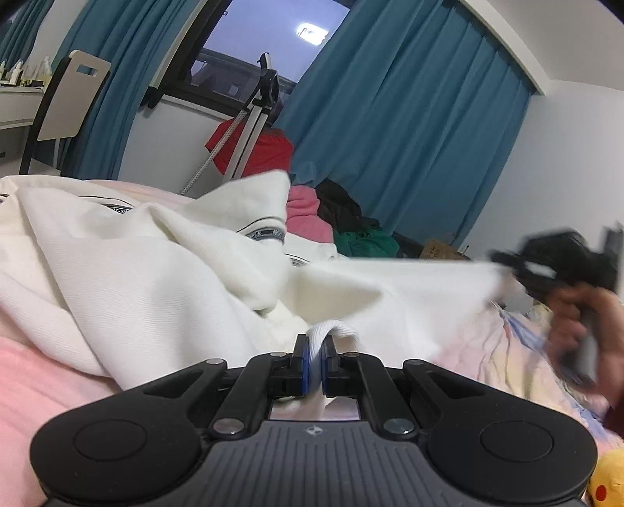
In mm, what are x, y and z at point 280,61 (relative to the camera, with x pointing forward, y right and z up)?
(1554, -214, 1350)

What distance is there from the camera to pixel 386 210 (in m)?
1.933

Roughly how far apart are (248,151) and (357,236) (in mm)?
674

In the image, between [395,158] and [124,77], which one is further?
[395,158]

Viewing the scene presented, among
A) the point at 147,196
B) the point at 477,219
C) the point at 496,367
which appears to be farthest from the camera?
the point at 477,219

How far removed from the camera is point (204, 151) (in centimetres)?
158.1

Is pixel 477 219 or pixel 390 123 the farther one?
pixel 477 219

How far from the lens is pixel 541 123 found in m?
1.623

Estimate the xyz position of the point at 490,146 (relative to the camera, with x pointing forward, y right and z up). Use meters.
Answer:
(1.855, 1.394, 0.955)

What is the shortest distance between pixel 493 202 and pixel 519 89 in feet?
3.580

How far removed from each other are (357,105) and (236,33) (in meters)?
0.962

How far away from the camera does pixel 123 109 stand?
122.9 cm

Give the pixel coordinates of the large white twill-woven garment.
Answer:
(156, 281)

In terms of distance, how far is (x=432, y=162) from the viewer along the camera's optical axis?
1802mm

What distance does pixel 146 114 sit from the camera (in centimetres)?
138.2

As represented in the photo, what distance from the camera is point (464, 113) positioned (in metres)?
1.707

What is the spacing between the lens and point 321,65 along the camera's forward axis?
138.7 cm

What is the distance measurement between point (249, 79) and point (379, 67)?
2.708 feet

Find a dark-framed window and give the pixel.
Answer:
(250, 59)

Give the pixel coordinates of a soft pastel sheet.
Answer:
(484, 359)
